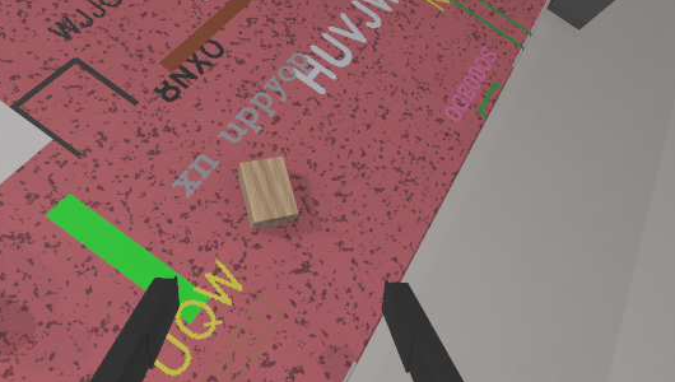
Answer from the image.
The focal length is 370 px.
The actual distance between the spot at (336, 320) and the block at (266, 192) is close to 3.2 inches.
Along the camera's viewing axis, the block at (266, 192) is 8.1 inches out.
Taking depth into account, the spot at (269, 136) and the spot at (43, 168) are 5.1 inches apart.
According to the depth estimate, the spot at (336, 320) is 8.1 inches from the camera.
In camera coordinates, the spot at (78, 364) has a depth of 6.2 inches.
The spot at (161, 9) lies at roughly 9.6 inches from the camera.
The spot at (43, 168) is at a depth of 7.2 inches.
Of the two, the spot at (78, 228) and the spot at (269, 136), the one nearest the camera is the spot at (78, 228).
